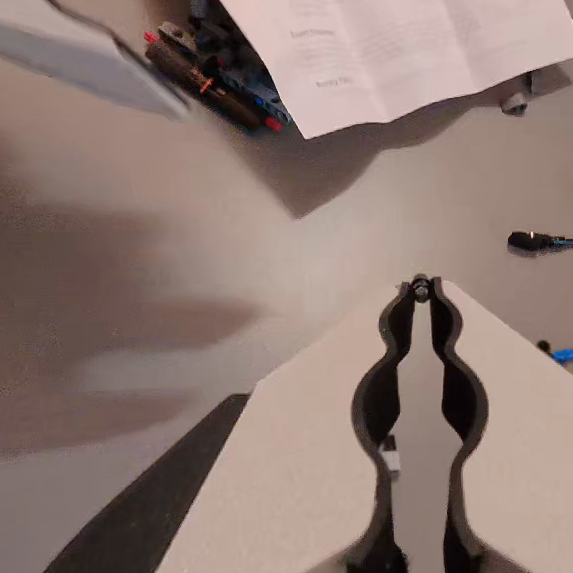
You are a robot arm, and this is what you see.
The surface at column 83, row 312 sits 27.3 cm from the camera.
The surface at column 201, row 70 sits 32.3 cm from the camera.
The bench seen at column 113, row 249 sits 28.8 cm from the camera.
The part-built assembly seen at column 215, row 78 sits 33.0 cm from the camera.
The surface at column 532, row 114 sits 33.4 cm from the camera.
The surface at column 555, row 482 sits 6.9 cm from the camera.
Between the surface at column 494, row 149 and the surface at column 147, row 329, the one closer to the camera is the surface at column 147, row 329.
